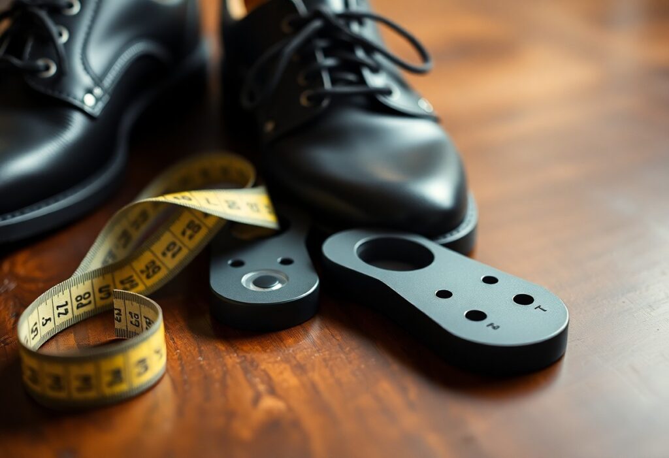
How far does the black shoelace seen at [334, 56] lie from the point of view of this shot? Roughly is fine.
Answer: Approx. 64 cm.
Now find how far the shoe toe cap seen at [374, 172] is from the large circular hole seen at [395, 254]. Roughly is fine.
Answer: Approx. 4 cm.
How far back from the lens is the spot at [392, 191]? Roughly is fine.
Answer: Approx. 57 cm.
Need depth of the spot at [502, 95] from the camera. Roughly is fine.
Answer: Approx. 79 cm.
